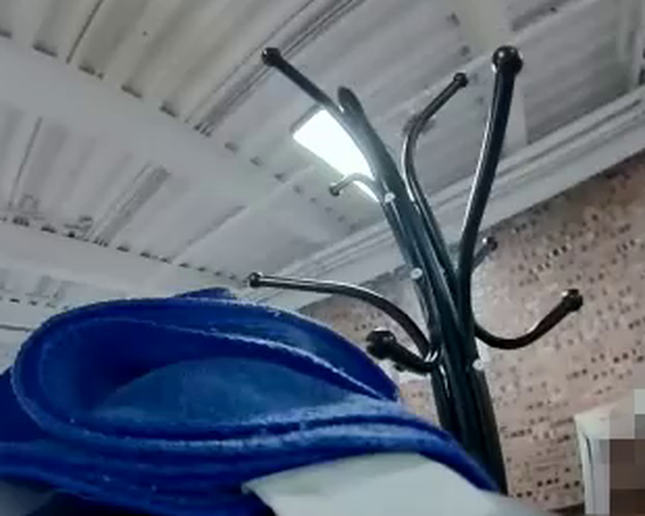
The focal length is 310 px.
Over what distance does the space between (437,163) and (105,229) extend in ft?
8.757

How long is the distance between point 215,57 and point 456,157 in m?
1.931

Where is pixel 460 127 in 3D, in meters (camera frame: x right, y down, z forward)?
(0.998, -0.909, 2.203)

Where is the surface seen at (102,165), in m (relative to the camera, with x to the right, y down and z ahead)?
(-1.295, -0.609, 1.586)

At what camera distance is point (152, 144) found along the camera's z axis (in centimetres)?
133.6

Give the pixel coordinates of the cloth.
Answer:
[184, 413]

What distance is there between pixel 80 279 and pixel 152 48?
73.25 inches

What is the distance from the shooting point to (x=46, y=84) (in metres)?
0.914

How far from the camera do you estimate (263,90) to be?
1.564 metres

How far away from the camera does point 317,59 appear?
1501mm

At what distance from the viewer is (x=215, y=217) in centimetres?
240.1

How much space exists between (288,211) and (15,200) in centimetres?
193.1

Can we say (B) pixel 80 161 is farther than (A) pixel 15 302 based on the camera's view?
No

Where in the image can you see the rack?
(442, 265)

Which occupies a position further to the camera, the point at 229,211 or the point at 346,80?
the point at 229,211

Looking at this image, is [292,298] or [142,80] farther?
[292,298]

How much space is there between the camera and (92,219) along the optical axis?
1.933 m

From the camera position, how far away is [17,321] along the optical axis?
2598 mm

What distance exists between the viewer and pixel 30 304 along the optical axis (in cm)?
267.4
